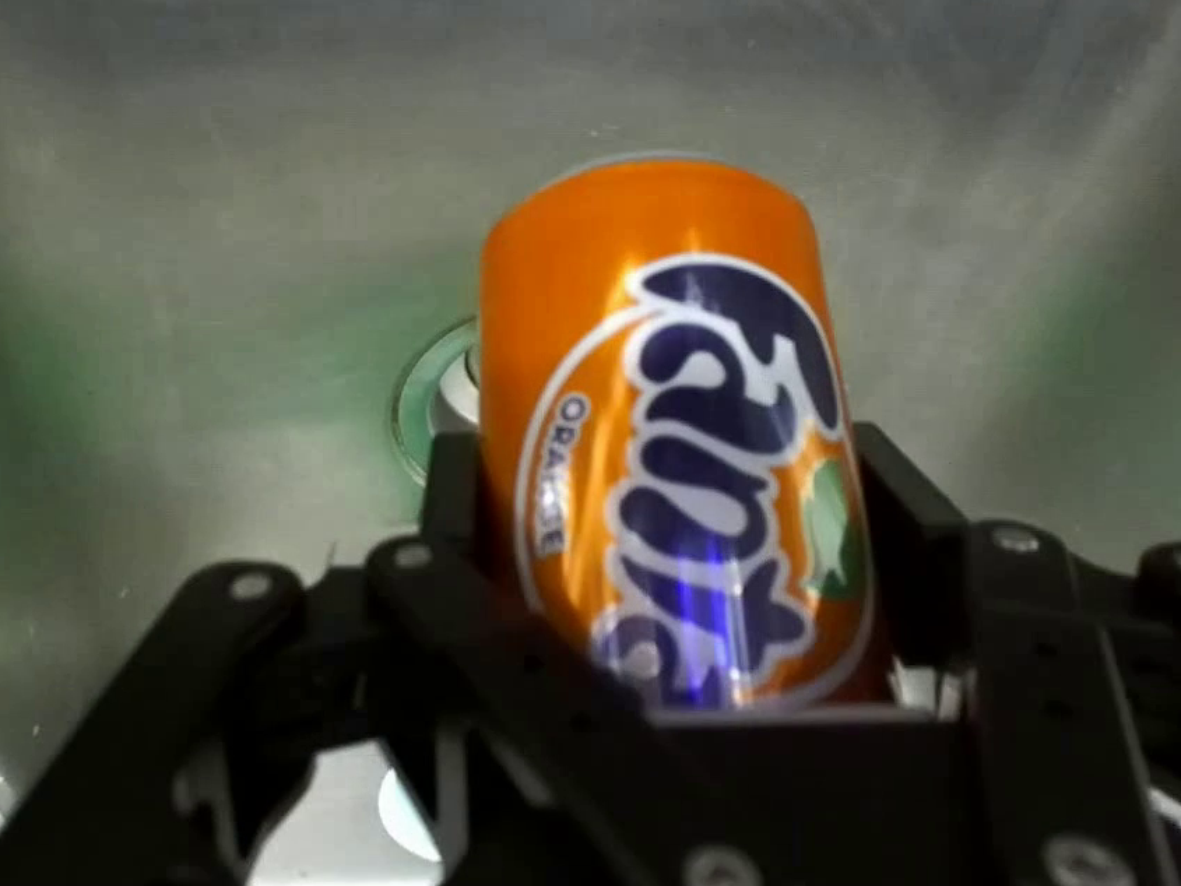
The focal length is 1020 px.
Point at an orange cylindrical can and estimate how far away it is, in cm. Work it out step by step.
Pixel: (671, 474)
Endpoints: (484, 467), (847, 414)
Apparent size = √((847 − 484)² + (467 − 414)²) = 367 px
Real size ≈ 5.1 cm
Distance from the camera = focal length × real size ÷ apparent size = 1020 × 5.1 ÷ 367 = 14.2 cm
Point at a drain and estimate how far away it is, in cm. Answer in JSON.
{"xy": [435, 390], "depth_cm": 38.6}
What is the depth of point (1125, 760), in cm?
7.9
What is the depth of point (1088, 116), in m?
0.300
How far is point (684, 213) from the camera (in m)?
0.145
